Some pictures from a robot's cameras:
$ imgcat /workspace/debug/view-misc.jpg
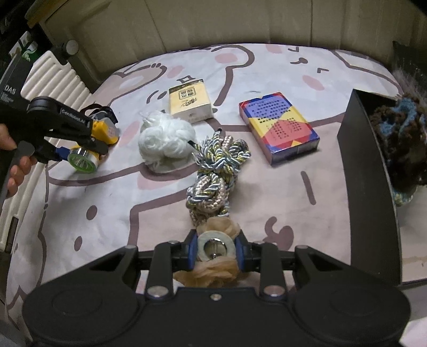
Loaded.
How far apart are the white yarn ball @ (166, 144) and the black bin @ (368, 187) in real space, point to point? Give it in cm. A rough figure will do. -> 19 centimeters
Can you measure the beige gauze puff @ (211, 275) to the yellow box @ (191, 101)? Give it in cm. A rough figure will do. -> 20 centimeters
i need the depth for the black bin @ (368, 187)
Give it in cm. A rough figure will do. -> 12 centimeters
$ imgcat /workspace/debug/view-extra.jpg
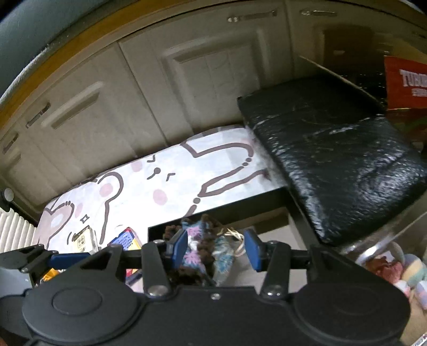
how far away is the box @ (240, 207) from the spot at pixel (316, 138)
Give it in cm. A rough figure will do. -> 16 centimeters
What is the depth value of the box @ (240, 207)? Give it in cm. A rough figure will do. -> 26 centimeters
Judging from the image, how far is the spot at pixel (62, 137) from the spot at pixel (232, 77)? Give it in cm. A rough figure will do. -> 45 centimeters
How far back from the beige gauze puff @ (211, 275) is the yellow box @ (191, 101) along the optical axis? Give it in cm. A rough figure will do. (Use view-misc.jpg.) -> 13 centimeters
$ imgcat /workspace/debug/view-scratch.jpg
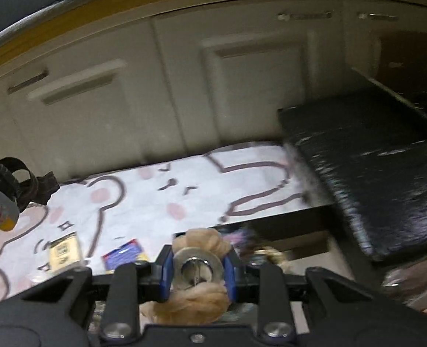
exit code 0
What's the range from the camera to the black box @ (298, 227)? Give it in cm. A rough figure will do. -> 33 centimeters
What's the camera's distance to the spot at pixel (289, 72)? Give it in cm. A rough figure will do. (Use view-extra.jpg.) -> 39 centimeters
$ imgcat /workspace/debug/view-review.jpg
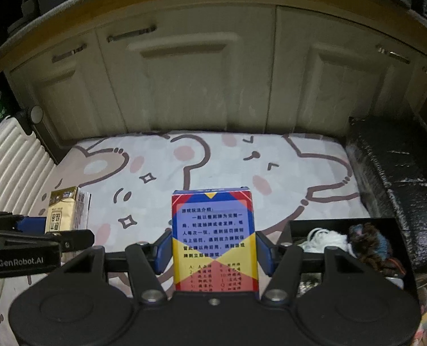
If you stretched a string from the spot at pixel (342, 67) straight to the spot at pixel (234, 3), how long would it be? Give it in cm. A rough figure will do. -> 24 centimeters
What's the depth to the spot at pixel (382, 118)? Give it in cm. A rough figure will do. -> 38 centimeters
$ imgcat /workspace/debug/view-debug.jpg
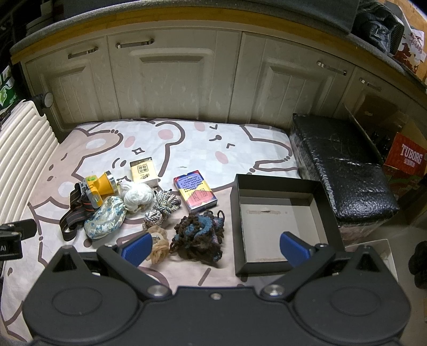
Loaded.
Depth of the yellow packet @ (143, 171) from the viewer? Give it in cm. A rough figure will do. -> 41 centimeters
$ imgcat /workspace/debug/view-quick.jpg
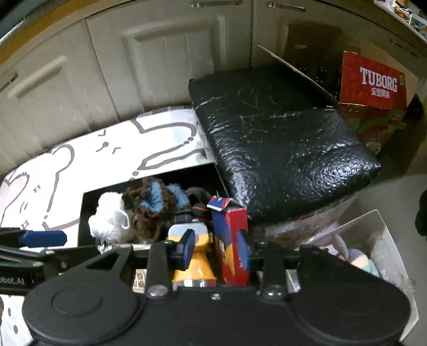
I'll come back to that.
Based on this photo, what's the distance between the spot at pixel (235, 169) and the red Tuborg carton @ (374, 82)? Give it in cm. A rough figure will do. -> 37 centimeters
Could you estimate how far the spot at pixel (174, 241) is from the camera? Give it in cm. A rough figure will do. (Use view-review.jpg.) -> 13 centimeters
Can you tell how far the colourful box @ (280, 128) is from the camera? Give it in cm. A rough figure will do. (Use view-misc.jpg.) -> 20 centimeters
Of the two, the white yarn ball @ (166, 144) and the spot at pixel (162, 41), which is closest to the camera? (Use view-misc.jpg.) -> the white yarn ball @ (166, 144)
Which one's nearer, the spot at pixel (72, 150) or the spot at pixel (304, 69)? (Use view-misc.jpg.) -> the spot at pixel (72, 150)
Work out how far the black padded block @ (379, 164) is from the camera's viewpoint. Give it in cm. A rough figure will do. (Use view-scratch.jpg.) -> 33 centimeters
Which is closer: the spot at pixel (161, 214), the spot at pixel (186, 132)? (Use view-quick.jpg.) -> the spot at pixel (161, 214)
